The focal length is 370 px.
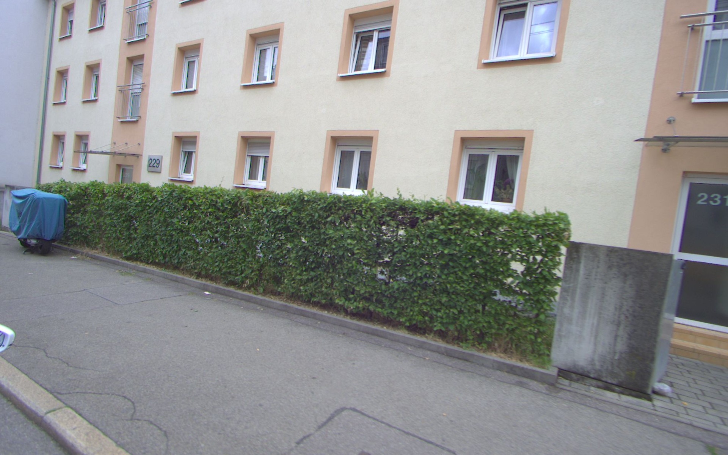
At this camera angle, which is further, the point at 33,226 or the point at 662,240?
the point at 33,226

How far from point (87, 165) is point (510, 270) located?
1633 cm

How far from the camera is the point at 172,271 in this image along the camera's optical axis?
718 centimetres

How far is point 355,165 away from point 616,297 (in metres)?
5.97

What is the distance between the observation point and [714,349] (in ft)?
16.2

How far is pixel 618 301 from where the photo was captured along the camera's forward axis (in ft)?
11.5

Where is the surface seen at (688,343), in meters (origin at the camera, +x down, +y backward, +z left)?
(1.38, -5.05, -4.36)

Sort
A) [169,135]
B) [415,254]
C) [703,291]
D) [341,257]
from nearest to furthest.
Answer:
[415,254] → [341,257] → [703,291] → [169,135]

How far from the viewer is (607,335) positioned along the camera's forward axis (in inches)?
141

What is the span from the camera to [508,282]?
153 inches

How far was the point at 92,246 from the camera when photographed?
8.61m

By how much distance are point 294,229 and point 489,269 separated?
2740 mm

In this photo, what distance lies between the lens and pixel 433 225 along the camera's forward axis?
14.0 feet

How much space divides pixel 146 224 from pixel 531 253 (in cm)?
700

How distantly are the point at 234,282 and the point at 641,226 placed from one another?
20.7ft

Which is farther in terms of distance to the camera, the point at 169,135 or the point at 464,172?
the point at 169,135

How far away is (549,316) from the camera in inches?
148

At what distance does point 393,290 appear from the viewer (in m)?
4.61

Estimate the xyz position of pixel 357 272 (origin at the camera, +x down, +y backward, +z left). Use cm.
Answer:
(43, -480, 10)

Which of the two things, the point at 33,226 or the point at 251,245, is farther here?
the point at 33,226

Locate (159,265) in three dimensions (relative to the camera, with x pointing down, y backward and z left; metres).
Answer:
(0.54, -7.50, 4.14)

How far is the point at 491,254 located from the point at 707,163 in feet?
12.4

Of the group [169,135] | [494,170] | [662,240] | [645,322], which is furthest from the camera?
[169,135]
